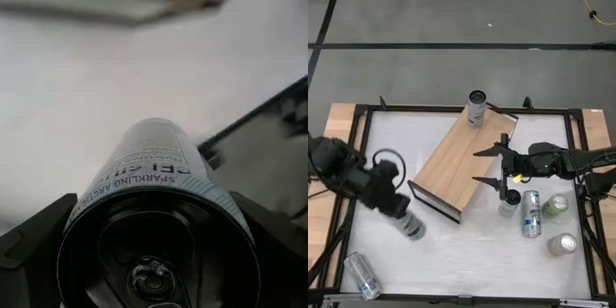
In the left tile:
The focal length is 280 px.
Tell me the distance from the camera to the can at (157, 205). Measure in centimetres. Roughly is fine. Just the number.
Answer:
7
